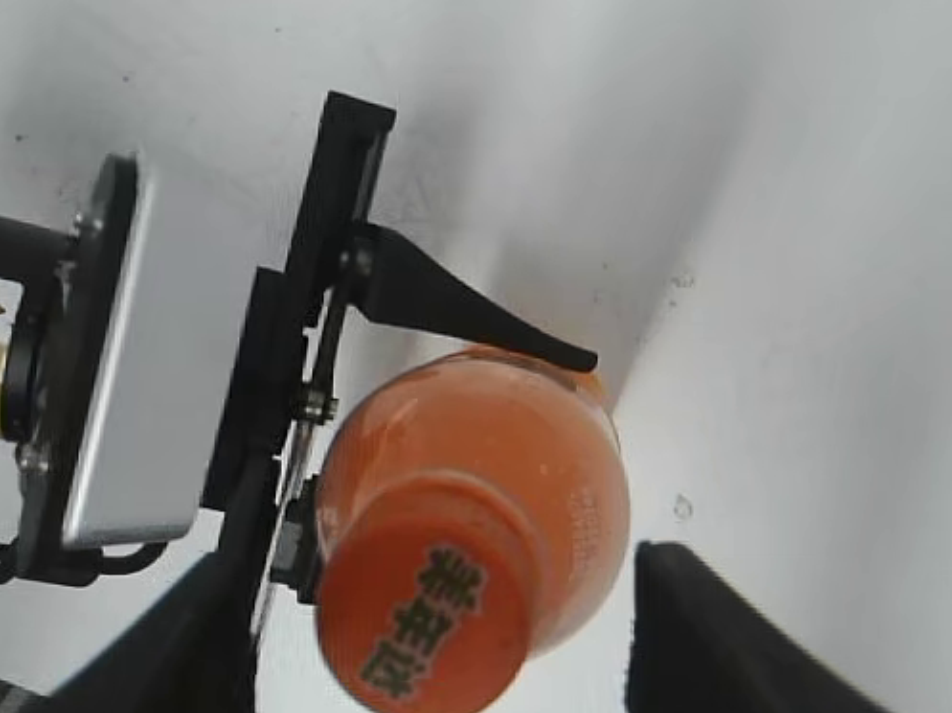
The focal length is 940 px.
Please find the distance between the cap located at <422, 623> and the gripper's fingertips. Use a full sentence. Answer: The Euclidean distance from the gripper fingertips to the cap located at <422, 623> is 0.003 m.
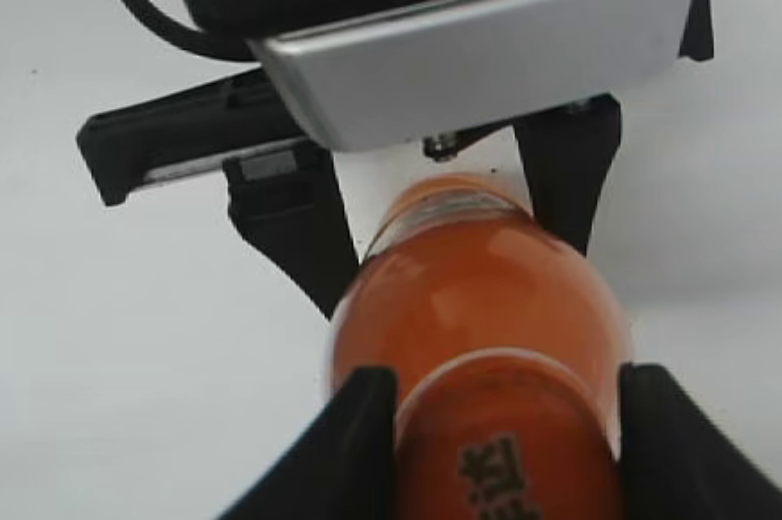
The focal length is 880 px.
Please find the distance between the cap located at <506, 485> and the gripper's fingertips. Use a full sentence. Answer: The Euclidean distance from the gripper fingertips to the cap located at <506, 485> is 0.014 m.
